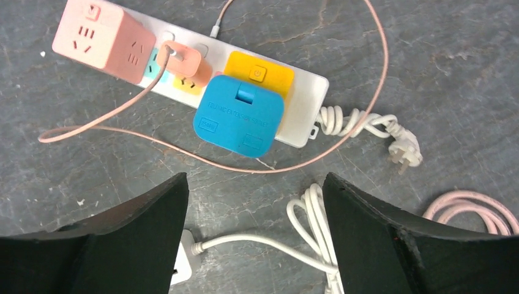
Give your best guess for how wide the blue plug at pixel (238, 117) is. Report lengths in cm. 6.5
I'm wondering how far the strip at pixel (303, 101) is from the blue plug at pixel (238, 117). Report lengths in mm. 99
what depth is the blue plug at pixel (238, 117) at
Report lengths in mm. 206
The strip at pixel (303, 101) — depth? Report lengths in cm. 27.8
